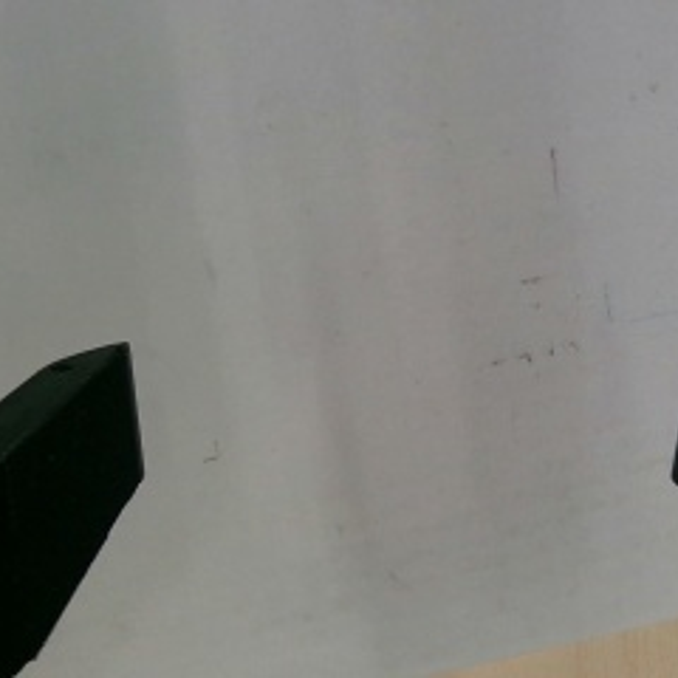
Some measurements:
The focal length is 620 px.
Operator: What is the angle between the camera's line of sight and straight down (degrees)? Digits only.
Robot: 8
